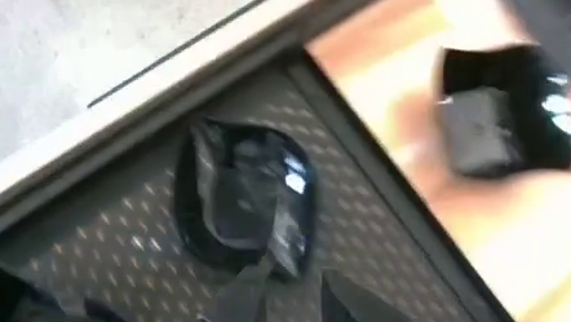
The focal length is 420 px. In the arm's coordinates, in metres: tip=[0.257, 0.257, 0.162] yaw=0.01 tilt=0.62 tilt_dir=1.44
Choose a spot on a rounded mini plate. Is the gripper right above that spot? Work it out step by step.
Rounded mini plate: pixel (246, 198)
Where the gripper would land: (254, 308)
Gap right in the image ≈ -0.007 m
Gap up in the image ≈ 0.061 m
Image right, in the arm's axes = (cos(yaw), sin(yaw)) = (cos(0.01), sin(0.01)) = (1.000, 0.010)
Image up, in the arm's axes = (-sin(yaw), cos(yaw)) = (-0.010, 1.000)
Move = gap right · image right + gap up · image up = -0.007 · (1.000, 0.010) + 0.061 · (-0.010, 1.000) = (-0.008, 0.061) m
New position = tip + move = (0.257, 0.257) + (-0.008, 0.061) = (0.249, 0.318) m
Distance to move = √((-0.008)² + 0.061²) = 0.062 m
Lined up (within 0.02 m)? 0.062 ≥ 0.02, so no
